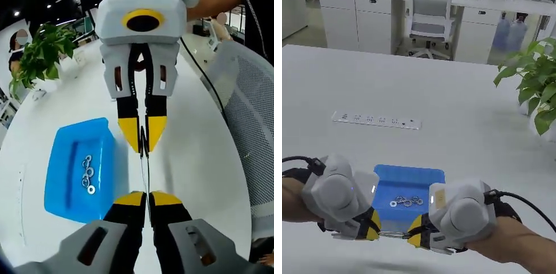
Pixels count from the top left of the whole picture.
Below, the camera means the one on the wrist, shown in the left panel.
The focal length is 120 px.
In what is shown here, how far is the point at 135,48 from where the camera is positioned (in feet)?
0.335

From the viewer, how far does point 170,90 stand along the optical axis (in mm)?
116

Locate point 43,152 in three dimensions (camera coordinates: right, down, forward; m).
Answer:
(-0.269, 0.042, 0.267)

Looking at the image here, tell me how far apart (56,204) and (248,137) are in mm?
418

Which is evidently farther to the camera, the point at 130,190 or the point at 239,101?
the point at 239,101

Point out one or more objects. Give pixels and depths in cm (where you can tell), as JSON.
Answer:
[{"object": "container", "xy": [64, 171], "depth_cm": 20.5}, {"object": "tweezers", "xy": [148, 171], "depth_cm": 18.6}, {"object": "mesh chair", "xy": [270, 137]}]

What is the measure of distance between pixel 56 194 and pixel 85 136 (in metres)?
0.133

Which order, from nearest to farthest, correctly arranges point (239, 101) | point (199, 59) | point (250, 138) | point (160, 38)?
point (160, 38) → point (250, 138) → point (239, 101) → point (199, 59)

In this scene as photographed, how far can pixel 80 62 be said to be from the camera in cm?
53.0

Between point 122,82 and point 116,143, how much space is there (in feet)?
0.452

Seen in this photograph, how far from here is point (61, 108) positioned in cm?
35.5

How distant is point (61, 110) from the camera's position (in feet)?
1.142

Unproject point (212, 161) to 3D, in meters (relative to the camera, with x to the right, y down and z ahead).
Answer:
(0.129, 0.043, 0.173)

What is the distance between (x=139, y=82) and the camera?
325mm

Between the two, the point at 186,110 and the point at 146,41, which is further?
the point at 186,110

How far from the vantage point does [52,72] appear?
348 mm

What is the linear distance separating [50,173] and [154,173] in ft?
0.616

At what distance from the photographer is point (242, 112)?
0.669 ft
